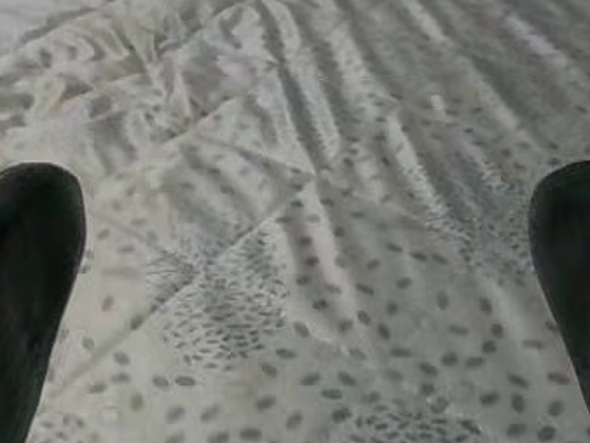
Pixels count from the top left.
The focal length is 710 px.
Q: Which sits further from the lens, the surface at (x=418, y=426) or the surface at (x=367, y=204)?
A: the surface at (x=367, y=204)
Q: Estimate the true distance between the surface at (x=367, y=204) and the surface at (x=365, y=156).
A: 0.045 m
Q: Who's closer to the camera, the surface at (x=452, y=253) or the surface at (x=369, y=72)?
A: the surface at (x=452, y=253)
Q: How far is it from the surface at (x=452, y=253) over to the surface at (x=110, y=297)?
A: 0.172 m
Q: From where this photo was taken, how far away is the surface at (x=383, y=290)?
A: 0.347 m
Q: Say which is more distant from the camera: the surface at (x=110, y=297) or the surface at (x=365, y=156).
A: the surface at (x=365, y=156)
